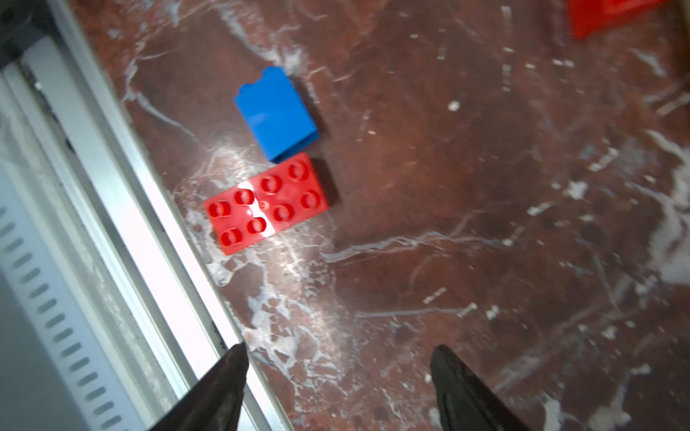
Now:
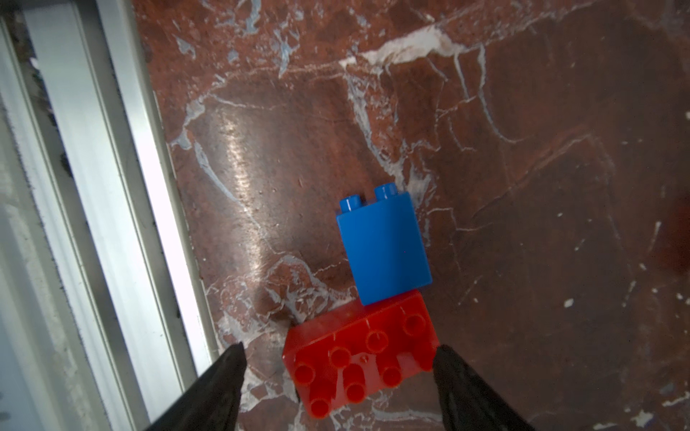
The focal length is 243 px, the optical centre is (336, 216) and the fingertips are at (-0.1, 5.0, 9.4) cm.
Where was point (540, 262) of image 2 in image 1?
[413, 80]
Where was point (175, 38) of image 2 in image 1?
[107, 30]
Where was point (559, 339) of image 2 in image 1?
[459, 140]
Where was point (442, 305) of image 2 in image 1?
[345, 146]
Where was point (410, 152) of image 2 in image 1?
[279, 37]
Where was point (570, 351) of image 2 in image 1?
[474, 147]
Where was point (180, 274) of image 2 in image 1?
[152, 190]
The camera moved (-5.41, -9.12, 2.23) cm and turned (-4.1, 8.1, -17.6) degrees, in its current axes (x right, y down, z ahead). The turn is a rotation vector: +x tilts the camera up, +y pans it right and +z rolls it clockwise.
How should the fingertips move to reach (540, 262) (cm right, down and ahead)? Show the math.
Same point in image 1: (413, 80)
Lens distortion: small
Without the rotation = (413, 80) rotated by (4.1, -8.1, 17.6) degrees = (419, 88)
Disparity in y = 88 - 262 = -174 px
Pixels from centre = 88 - 216 = -128 px
Depth = (focal length * move down - pixels from centre * move ahead) / disparity = (243 * (-9.12) - (-128) * 2.23) / (-174) = (-2216.16 - (-285.44)) / (-174) = -1930.72 / (-174) = 11.1 cm
Right of the camera ≈ 9.3 cm
Down from the camera ≈ 1.9 cm
Offset = (right, down, depth) - fingertips = (9.3, 1.9, 11.1) - (-0.1, 5.0, 9.4) = (9.4, -3.1, 1.7) cm
If I closed now, would that point be between the fingertips? no
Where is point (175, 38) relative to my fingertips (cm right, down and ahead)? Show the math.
Same point in image 1: (107, 30)
Lens distortion: small
Without the rotation = (107, 30) rotated by (4.1, -8.1, 17.6) degrees = (101, -114)
Disparity in y = -114 - 38 = -152 px
Pixels from centre = -114 - 216 = -330 px
Depth = (focal length * move down - pixels from centre * move ahead) / disparity = (243 * (-9.12) - (-330) * 2.23) / (-152) = (-2216.16 - (-735.9)) / (-152) = -1480.26 / (-152) = 9.7 cm
Right of the camera ≈ -6.4 cm
Down from the camera ≈ -6.7 cm
Offset = (right, down, depth) - fingertips = (-6.4, -6.7, 9.7) - (-0.1, 5.0, 9.4) = (-6.3, -11.7, 0.3) cm
If I closed now, would that point be between the fingertips? no
